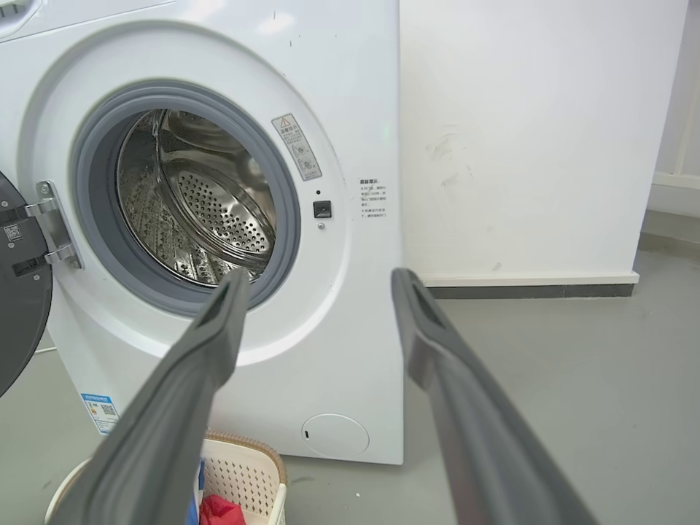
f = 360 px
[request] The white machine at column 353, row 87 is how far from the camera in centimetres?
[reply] 38 centimeters
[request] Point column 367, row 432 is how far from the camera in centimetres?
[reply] 60 centimeters
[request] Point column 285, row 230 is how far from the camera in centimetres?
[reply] 47 centimeters
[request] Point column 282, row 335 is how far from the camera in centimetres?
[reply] 55 centimeters
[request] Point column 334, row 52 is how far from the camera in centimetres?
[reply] 37 centimeters
